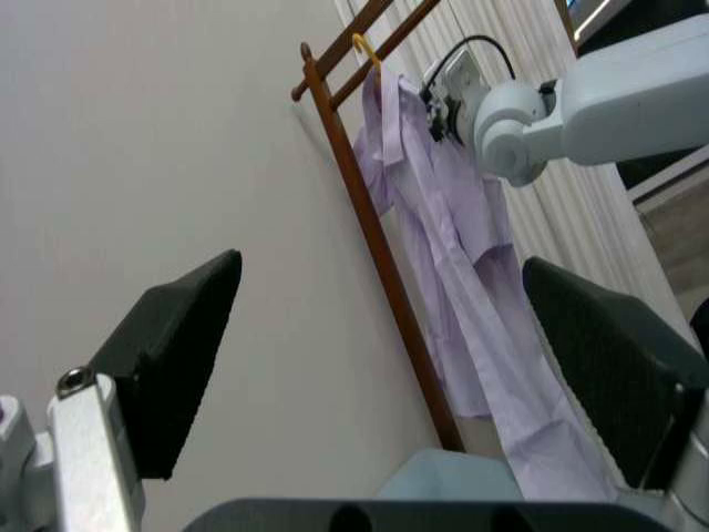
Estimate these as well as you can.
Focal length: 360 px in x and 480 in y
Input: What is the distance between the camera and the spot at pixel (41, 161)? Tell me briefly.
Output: The spot at pixel (41, 161) sits 18.3 inches from the camera.
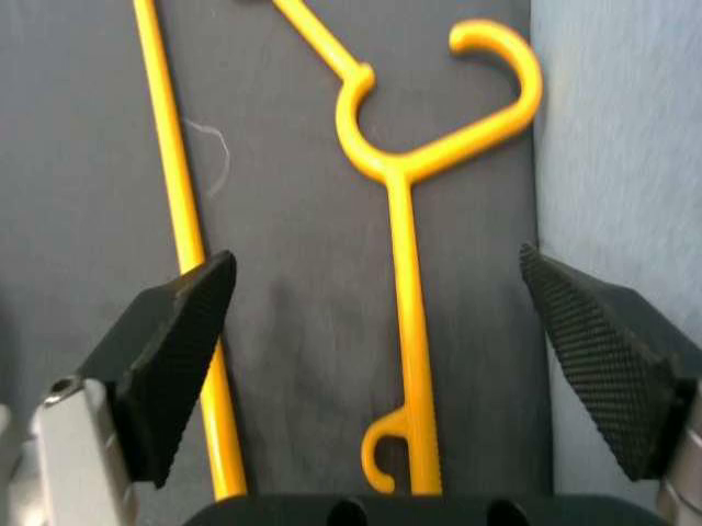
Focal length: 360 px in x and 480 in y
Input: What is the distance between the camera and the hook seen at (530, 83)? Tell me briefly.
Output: The hook seen at (530, 83) sits 7.0 inches from the camera.
